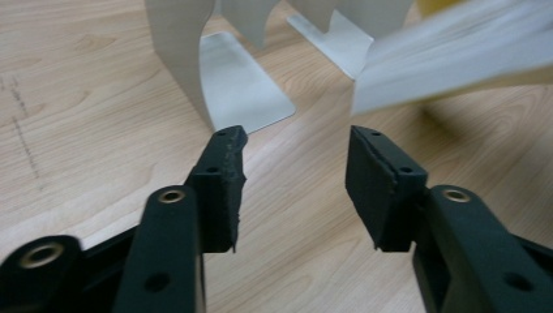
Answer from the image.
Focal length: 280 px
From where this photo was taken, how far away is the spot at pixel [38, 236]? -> Depth: 6.8 inches.
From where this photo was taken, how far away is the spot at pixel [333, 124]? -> Depth: 10.8 inches.
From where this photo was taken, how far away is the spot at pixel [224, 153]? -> Depth: 3.6 inches.
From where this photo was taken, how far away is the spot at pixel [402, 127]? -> Depth: 11.4 inches.
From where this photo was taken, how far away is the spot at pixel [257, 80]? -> Depth: 11.3 inches.
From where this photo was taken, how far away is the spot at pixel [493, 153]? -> Depth: 11.6 inches.
